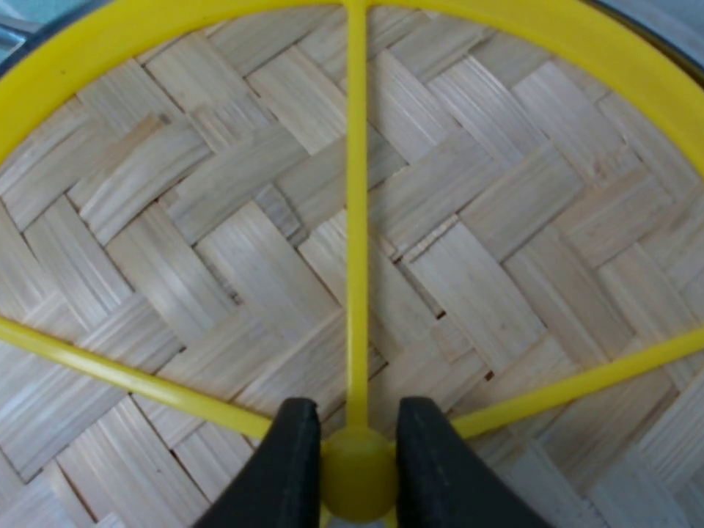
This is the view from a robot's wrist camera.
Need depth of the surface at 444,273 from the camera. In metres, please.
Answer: 0.122 m
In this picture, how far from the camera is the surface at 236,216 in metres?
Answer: 0.127 m
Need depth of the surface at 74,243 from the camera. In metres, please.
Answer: 0.131 m
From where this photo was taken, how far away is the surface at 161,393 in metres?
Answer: 0.122 m
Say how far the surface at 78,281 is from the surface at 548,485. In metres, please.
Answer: 0.095 m
